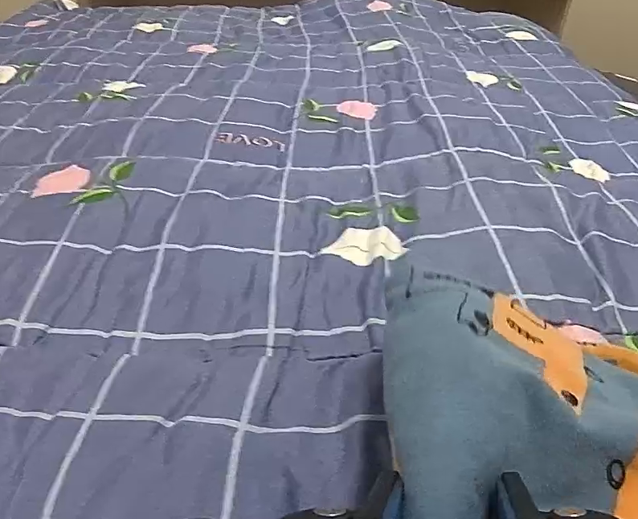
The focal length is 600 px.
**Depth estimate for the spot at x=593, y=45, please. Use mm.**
1534 mm.

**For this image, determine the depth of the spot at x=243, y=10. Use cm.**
102.4 cm.

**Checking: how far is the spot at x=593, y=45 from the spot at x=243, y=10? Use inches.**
41.6 in.

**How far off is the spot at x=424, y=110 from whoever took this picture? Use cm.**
54.7 cm.

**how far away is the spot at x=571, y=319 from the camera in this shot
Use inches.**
11.4 in.

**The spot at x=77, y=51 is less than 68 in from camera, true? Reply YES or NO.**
YES.

